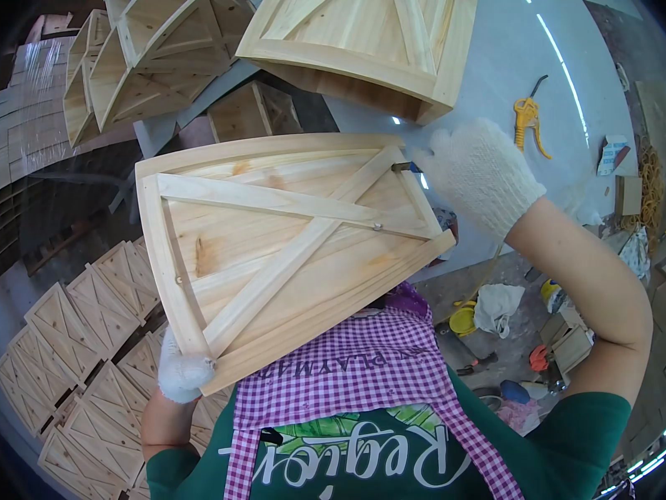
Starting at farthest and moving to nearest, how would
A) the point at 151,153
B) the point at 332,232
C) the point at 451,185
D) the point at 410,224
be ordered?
the point at 151,153, the point at 410,224, the point at 332,232, the point at 451,185

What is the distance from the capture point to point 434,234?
0.34 metres

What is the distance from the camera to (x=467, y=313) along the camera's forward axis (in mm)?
563

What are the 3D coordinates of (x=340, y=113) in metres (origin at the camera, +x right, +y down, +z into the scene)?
(0.013, -0.256, 0.432)

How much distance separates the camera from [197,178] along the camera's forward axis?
22.8cm

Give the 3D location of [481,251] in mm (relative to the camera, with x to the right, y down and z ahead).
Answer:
(321, 2, 490)

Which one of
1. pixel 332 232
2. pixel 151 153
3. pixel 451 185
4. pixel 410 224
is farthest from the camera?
pixel 151 153

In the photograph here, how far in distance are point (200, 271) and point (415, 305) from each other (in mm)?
388

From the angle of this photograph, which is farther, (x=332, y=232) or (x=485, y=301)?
(x=485, y=301)

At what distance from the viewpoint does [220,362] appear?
0.19 metres

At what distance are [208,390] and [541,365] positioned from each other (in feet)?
2.92

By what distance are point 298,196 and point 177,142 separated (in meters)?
1.52

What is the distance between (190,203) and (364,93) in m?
0.35

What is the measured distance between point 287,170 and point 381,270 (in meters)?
0.16

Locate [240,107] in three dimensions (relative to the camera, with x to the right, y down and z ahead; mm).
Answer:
(-380, -585, 882)

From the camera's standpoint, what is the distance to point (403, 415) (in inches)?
7.02

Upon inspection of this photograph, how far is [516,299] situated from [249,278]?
2.024 ft

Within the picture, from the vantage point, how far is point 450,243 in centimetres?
35.2

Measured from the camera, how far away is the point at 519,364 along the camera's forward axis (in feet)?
1.98

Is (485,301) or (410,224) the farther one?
(485,301)

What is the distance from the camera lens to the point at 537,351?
0.56m

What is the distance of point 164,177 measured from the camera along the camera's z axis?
0.21 metres

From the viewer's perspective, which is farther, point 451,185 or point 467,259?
point 467,259
